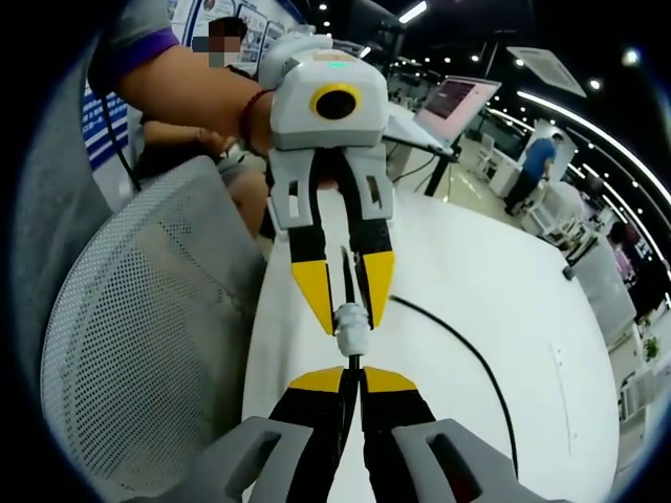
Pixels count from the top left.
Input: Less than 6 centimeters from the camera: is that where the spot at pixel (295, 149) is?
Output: No.
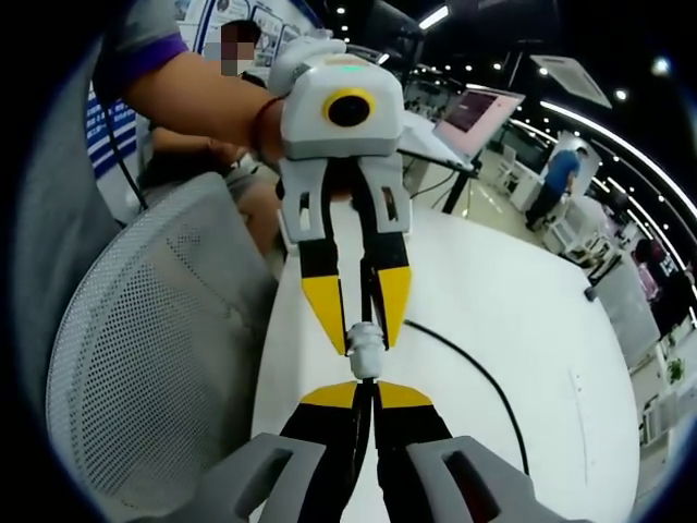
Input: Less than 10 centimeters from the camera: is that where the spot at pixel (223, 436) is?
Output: No.
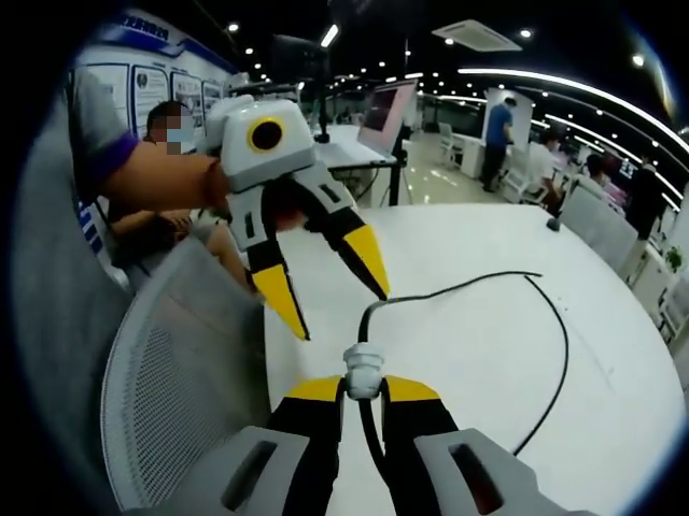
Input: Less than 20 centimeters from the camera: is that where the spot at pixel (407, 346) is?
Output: No.
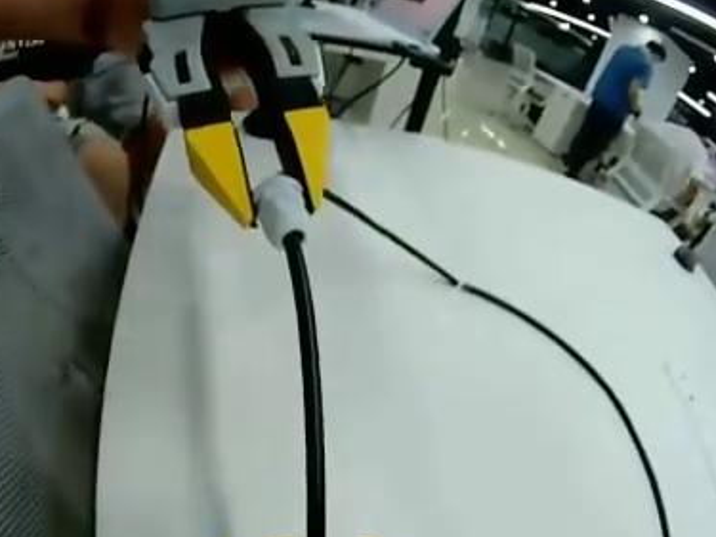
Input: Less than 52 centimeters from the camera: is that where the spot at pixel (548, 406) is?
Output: Yes.
